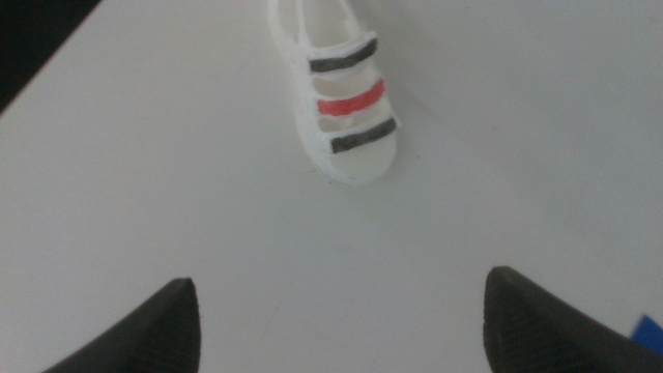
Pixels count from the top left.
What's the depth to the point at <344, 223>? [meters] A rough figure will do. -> 0.30 m
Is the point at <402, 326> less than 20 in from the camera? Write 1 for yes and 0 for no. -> 1
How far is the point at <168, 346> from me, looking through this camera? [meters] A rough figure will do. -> 0.10 m
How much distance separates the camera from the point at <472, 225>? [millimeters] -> 317 mm
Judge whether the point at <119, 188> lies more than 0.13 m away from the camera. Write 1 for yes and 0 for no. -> 1
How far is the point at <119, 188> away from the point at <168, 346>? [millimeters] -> 202 mm
